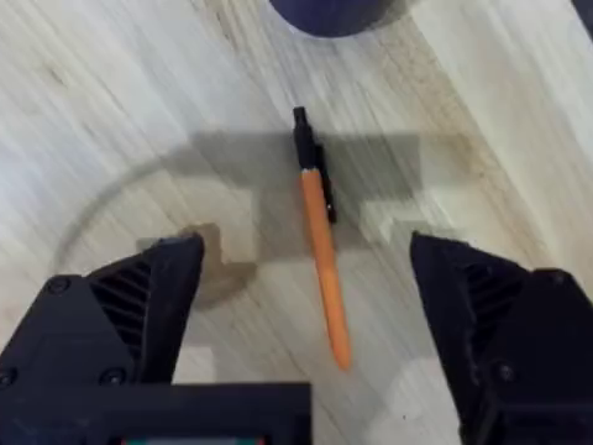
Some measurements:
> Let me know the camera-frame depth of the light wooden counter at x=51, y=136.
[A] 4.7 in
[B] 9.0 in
[B]
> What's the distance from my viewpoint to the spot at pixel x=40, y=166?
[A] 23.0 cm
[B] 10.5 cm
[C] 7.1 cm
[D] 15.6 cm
[A]
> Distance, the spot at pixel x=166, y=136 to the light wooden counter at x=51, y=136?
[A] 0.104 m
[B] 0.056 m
[B]
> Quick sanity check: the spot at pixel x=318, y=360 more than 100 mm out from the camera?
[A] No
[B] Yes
[B]
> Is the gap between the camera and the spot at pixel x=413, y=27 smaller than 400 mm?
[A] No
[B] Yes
[B]
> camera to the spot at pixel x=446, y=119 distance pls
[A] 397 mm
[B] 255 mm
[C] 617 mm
[B]
